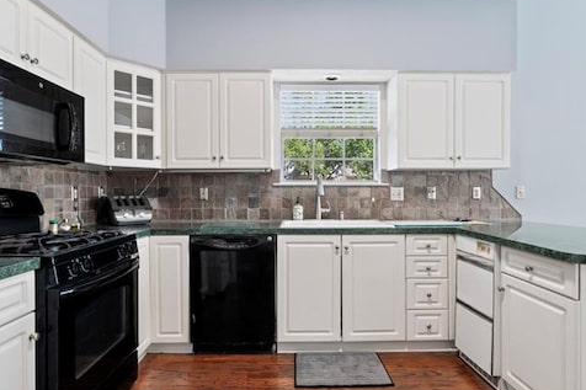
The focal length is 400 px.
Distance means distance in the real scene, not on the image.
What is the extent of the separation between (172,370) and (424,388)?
160 centimetres

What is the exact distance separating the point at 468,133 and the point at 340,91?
46.0 inches

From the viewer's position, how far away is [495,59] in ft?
10.6

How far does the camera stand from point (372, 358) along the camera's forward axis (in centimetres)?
280

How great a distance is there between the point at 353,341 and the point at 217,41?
2.55 metres

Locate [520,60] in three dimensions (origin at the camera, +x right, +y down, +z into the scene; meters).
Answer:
(1.99, -1.17, 3.46)

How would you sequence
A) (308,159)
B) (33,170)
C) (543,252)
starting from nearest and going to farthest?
(543,252) → (33,170) → (308,159)

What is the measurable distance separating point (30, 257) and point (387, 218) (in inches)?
106

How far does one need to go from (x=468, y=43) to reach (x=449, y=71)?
30 cm

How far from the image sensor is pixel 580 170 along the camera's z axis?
3567mm

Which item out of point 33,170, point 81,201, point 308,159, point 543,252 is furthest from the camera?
point 308,159

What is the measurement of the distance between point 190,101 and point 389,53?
165 cm

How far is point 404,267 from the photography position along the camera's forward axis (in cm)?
289

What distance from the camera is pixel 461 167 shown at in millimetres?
3216

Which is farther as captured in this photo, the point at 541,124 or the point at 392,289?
the point at 541,124

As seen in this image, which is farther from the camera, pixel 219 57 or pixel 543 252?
pixel 219 57

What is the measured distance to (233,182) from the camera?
137 inches

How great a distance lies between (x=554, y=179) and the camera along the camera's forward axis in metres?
3.50

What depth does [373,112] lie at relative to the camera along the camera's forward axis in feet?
11.9

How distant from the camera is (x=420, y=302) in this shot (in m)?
2.90

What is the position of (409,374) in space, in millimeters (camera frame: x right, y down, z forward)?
(754, 1163, 2568)

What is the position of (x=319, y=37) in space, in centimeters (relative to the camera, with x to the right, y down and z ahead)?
(22, -128, 321)
